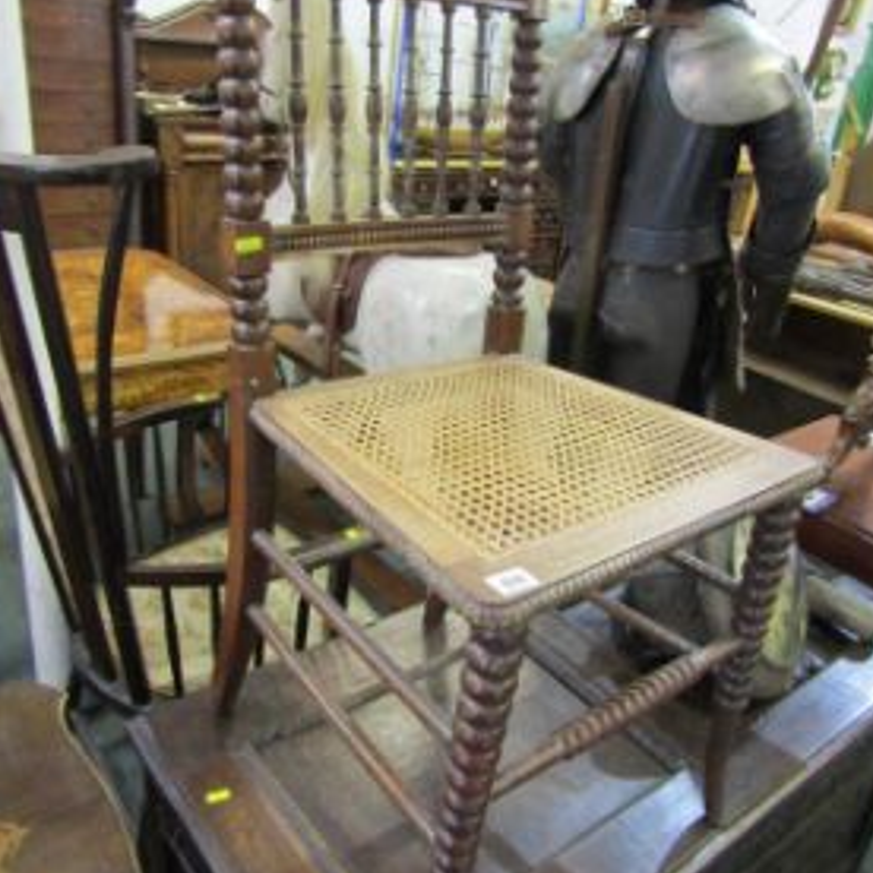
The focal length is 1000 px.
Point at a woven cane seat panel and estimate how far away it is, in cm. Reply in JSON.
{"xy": [517, 466], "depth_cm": 92.6}
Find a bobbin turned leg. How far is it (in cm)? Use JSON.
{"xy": [751, 637], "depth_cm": 101.1}
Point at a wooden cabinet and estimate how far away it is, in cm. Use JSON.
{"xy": [77, 64], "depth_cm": 228.6}
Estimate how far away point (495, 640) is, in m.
0.758
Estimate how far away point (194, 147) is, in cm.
273.2
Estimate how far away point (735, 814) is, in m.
1.077
